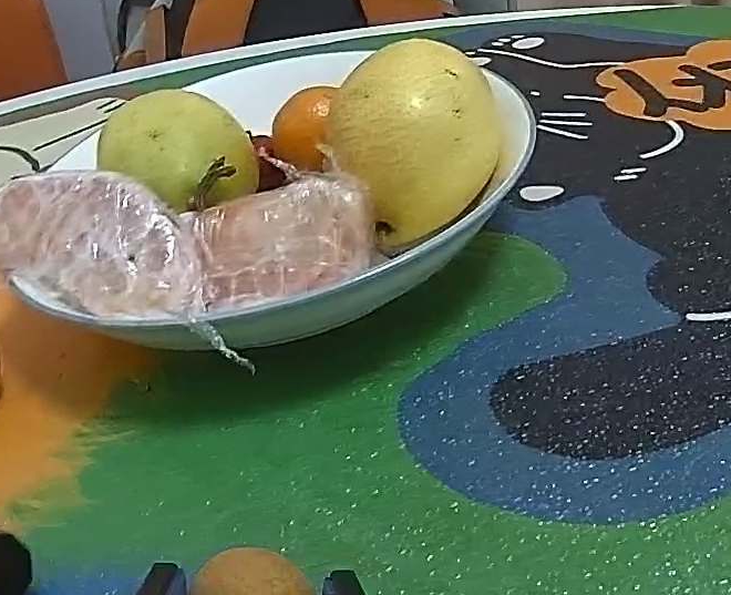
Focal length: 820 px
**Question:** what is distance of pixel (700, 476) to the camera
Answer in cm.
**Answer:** 20.1

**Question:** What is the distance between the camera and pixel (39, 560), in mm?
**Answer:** 215

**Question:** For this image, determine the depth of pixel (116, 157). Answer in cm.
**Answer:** 29.6

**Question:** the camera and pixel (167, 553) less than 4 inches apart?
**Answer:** no

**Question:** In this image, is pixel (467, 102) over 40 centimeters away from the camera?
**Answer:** no

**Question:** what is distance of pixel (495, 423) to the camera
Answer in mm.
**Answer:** 230

